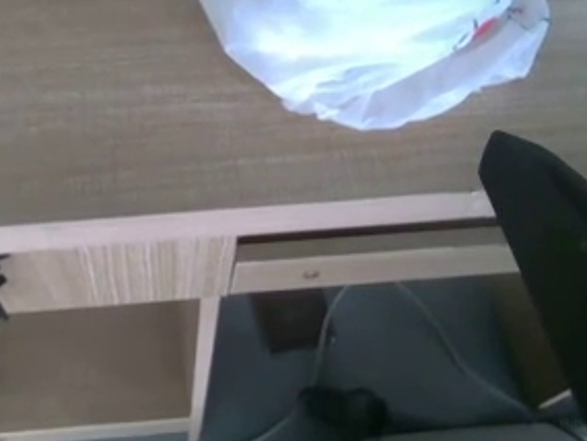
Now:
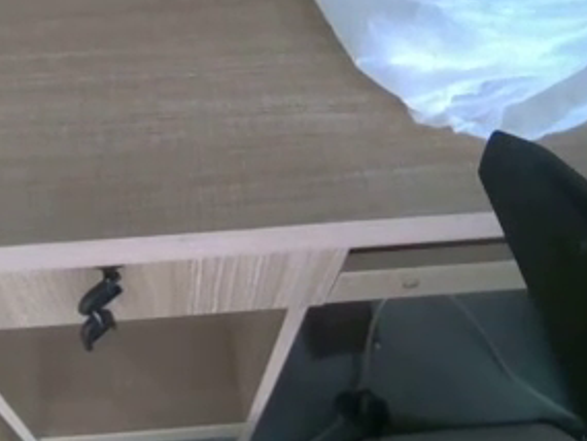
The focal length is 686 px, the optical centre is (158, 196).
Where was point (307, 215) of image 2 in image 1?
[175, 203]
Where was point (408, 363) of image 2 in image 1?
[363, 357]
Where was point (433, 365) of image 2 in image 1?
[387, 359]
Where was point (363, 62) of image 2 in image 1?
[231, 50]
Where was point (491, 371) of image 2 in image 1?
[444, 365]
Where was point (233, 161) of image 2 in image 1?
[107, 151]
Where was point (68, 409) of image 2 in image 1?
[16, 404]
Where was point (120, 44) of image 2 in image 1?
[9, 36]
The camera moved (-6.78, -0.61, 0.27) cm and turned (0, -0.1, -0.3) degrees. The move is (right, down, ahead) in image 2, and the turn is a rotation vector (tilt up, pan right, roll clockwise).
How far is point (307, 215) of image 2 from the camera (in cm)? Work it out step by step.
In image 1: (175, 203)
Lens distortion: small
With the camera's turn undone = (175, 203) rotated by (0, 0.1, 0.3) degrees = (176, 203)
Parallax in x = 176 - 307 = -131 px
Pixels from centre = 176 - 158 = 18 px
Depth = (focal length * move right - pixels from centre * move ahead) / parallax = (686 * (-6.78) - 18 * 0.27) / (-131) = (-4651.08 - 4.86) / (-131) = -4655.94 / (-131) = 35.5 cm
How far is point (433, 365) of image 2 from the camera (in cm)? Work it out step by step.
In image 1: (387, 359)
Lens distortion: small
With the camera's turn undone = (387, 359) rotated by (0, 0.1, 0.3) degrees = (387, 360)
Parallax in x = 387 - 433 = -46 px
Pixels from centre = 387 - 158 = 229 px
Depth = (focal length * move right - pixels from centre * move ahead) / parallax = (686 * (-6.78) - 229 * 0.27) / (-46) = (-4651.08 - 61.83) / (-46) = -4712.91 / (-46) = 102.5 cm
